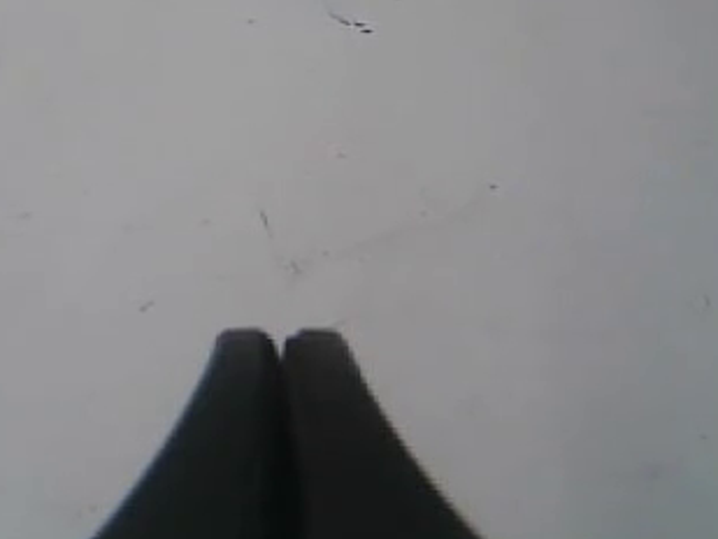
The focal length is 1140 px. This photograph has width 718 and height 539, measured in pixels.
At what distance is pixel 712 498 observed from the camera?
0.732ft

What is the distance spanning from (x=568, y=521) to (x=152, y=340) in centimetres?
9.3

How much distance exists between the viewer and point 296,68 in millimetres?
298

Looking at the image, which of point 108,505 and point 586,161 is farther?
point 586,161

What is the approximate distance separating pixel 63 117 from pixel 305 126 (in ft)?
0.215

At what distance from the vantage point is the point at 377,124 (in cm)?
28.4

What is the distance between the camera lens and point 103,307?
259mm

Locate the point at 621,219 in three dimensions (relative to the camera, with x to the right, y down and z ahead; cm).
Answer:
(5.8, -1.2, 26.1)

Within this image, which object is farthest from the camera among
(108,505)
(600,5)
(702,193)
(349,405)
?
(600,5)

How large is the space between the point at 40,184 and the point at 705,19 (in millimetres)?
174

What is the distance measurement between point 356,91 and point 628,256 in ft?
0.263

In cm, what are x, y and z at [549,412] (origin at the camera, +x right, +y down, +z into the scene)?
(3.7, 2.7, 23.5)

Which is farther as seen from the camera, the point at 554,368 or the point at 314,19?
the point at 314,19

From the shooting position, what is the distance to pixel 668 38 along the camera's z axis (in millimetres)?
292

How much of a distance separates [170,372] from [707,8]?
165 mm

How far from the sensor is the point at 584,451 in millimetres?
230

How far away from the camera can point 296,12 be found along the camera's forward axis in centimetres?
31.1

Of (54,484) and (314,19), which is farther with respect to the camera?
(314,19)

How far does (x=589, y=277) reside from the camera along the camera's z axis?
25.3 cm

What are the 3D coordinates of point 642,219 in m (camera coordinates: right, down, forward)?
(0.062, -0.012, 0.260)

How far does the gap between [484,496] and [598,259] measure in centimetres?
6.0

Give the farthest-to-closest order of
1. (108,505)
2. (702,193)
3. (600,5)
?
(600,5) → (702,193) → (108,505)

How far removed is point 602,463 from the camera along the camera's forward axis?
0.750 ft
